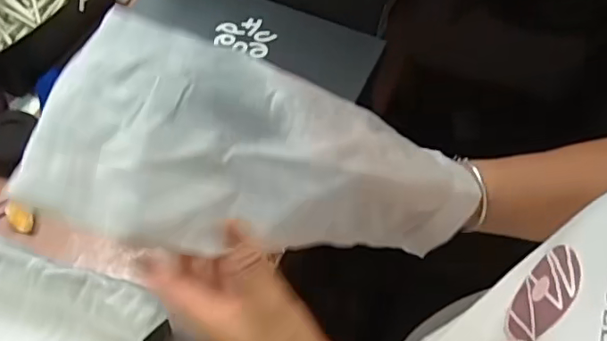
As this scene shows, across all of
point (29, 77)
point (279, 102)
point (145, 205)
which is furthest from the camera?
point (29, 77)

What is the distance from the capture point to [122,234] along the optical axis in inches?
13.17

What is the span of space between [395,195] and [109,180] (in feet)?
0.633

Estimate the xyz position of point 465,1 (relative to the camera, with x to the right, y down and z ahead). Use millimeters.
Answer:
(339, -360, 1166)

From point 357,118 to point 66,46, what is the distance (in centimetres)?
52.8

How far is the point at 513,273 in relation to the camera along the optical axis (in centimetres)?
33.6

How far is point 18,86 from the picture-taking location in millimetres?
720

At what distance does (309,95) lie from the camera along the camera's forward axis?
1.288 ft

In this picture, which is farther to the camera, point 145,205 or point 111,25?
point 111,25

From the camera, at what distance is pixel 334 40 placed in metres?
0.623

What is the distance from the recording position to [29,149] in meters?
0.323

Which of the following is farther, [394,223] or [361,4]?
[361,4]

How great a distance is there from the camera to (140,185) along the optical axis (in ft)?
1.121

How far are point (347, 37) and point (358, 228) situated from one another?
0.308 m

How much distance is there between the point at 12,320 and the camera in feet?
1.727

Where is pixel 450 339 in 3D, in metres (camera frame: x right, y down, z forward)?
(0.090, 0.105, 0.350)

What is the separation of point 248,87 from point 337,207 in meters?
0.107

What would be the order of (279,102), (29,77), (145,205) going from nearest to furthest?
(145,205) → (279,102) → (29,77)

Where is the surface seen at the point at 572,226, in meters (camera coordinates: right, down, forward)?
(0.146, 0.030, 0.315)

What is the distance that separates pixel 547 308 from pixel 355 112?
0.193 meters

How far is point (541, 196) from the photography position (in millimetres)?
411

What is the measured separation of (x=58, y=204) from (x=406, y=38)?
945 mm
